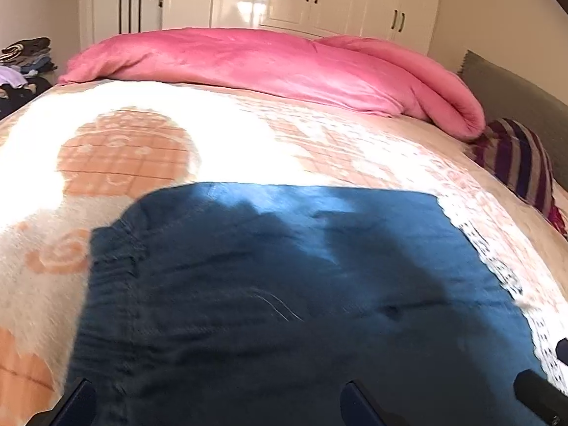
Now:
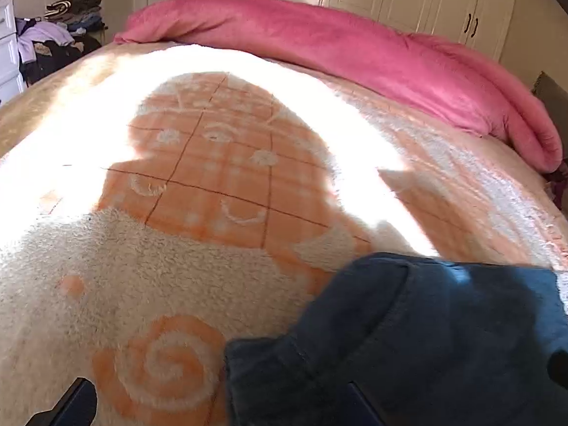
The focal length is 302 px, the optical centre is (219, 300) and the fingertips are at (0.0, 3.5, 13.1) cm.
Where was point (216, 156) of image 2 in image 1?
[111, 155]
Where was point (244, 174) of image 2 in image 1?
[126, 161]
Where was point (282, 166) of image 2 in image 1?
[153, 153]
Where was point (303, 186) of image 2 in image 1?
[165, 161]
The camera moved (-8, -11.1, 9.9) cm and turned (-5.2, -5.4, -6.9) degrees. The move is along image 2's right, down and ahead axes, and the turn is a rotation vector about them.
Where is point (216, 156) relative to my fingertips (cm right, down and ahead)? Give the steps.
Match in image 1: (111, 155)
Lens distortion: too large to triangulate
Estimated depth ≈ 23.2 cm
Right of the camera ≈ -0.2 cm
Down from the camera ≈ -12.0 cm
Offset = (right, down, depth) - fingertips = (-0.2, -12.0, 23.2) - (0.0, 3.5, 13.1) = (-0.2, -15.5, 10.1) cm
Between the fingers? no
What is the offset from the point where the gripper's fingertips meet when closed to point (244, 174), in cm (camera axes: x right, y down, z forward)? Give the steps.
Match in image 1: (126, 161)
Lens distortion: too large to triangulate
Estimated depth ≈ 22.1 cm
Right of the camera ≈ 2.0 cm
Down from the camera ≈ -9.8 cm
Offset = (right, down, depth) - fingertips = (2.0, -9.8, 22.1) - (0.0, 3.5, 13.1) = (2.0, -13.3, 9.0) cm
Between the fingers? no
